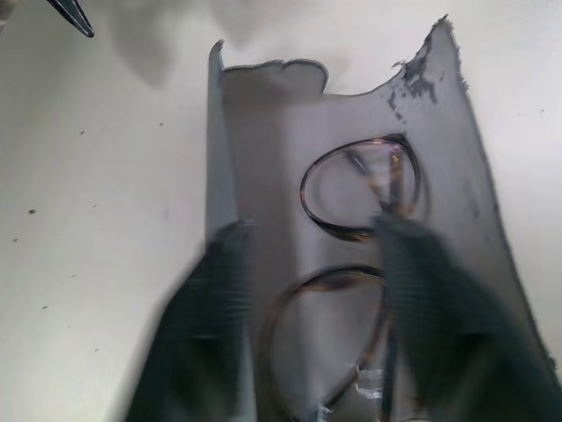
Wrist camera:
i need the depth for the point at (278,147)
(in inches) 6.4 inches.
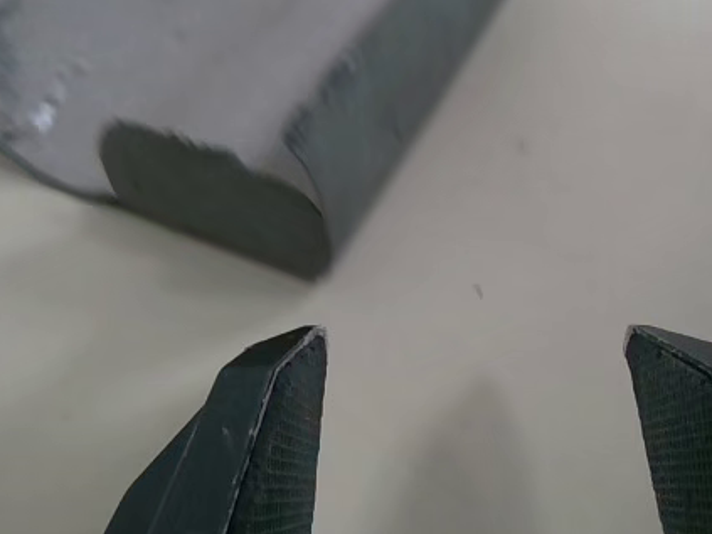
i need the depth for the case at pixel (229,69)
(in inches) 7.4 inches.
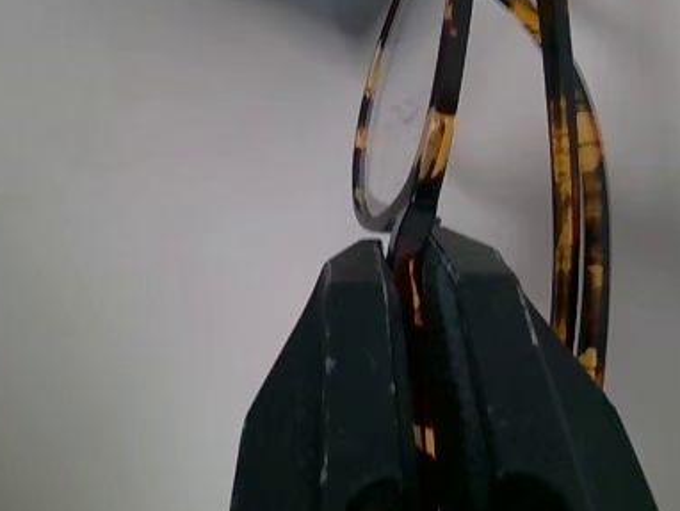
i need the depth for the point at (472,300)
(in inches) 2.9 inches.
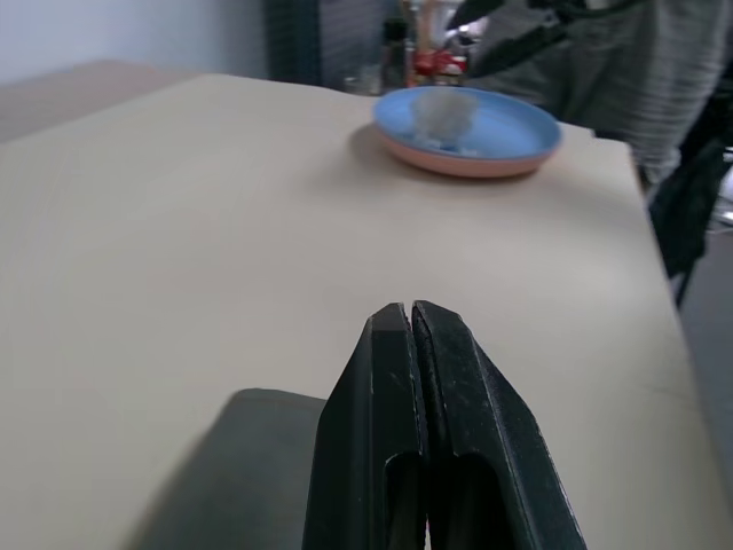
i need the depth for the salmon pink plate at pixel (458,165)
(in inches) 15.4 inches.
